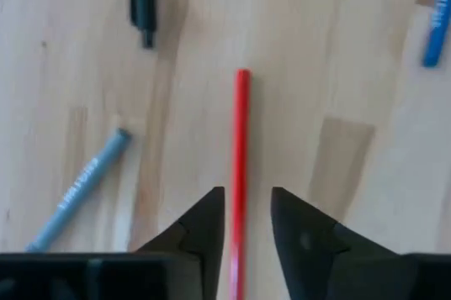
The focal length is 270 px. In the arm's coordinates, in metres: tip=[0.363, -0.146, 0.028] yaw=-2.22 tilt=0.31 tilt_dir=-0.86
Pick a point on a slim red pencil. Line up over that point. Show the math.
Slim red pencil: pixel (240, 160)
Spot straight below the gripper: (241, 185)
Offset right in the image ≈ -0.001 m
Offset up in the image ≈ 0.013 m
Image right, in the arm's axes = (cos(yaw), sin(yaw)) = (cos(-2.22), sin(-2.22)) = (-0.605, -0.797)
Image up, in the arm's axes = (-sin(yaw), cos(yaw)) = (0.797, -0.605)
Move = offset right × image right + offset up × image up = -0.001 × (-0.605, -0.797) + 0.013 × (0.797, -0.605) = (0.011, -0.007) m
Target = tip + move = (0.363, -0.146) + (0.011, -0.007) = (0.374, -0.153) m
Distance to move = √(0.011² + (-0.007)²) = 0.013 m
Lined up already (within 0.02 m)? 0.013 < 0.02, so yes
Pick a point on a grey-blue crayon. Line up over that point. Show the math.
Grey-blue crayon: pixel (81, 189)
Spot straight below the gripper: (241, 185)
Offset right in the image ≈ -0.082 m
Offset up in the image ≈ -0.001 m
Image right, in the arm's axes = (cos(yaw), sin(yaw)) = (cos(-2.22), sin(-2.22)) = (-0.605, -0.797)
Image up, in the arm's axes = (-sin(yaw), cos(yaw)) = (0.797, -0.605)
Move = offset right × image right + offset up × image up = -0.082 × (-0.605, -0.797) + (-0.001) × (0.797, -0.605) = (0.049, 0.066) m
Target = tip + move = (0.363, -0.146) + (0.049, 0.066) = (0.412, -0.080) m
Distance to move = √(0.049² + 0.066²) = 0.082 m
Lined up already (within 0.02 m)? 0.082 ≥ 0.02, so no
